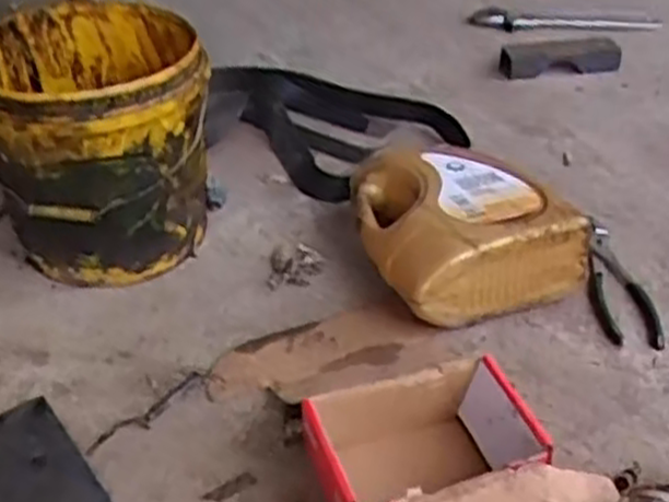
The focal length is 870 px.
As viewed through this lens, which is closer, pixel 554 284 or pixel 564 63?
pixel 554 284

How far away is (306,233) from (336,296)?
12.6 centimetres

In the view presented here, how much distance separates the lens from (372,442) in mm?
782

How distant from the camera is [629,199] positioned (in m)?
1.15

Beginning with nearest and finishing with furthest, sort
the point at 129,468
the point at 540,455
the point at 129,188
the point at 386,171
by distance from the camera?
the point at 540,455 < the point at 129,468 < the point at 129,188 < the point at 386,171

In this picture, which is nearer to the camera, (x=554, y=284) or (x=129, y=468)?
(x=129, y=468)

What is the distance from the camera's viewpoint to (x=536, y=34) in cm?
139.6

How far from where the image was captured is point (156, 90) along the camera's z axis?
0.91 metres

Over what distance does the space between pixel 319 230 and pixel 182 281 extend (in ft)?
0.60

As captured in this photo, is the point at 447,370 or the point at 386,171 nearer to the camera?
the point at 447,370

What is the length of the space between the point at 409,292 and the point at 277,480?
0.26 metres

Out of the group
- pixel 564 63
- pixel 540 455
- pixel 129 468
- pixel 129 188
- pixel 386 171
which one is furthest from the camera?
pixel 564 63

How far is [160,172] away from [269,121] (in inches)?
15.14

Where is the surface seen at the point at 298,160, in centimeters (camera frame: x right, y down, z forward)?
(-5.0, -12.8, 123.5)

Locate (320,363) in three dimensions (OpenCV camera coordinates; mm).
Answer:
(-14, 119, 926)

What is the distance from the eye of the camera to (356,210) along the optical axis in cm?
104.8

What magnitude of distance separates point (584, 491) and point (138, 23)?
72.8cm

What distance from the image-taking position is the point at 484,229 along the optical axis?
917mm

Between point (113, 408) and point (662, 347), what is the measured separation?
22.66 inches

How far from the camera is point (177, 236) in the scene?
102.2 centimetres

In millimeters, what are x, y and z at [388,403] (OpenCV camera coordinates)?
(50, 139, 801)

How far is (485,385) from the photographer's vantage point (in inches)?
32.22

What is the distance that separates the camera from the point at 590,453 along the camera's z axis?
816 mm
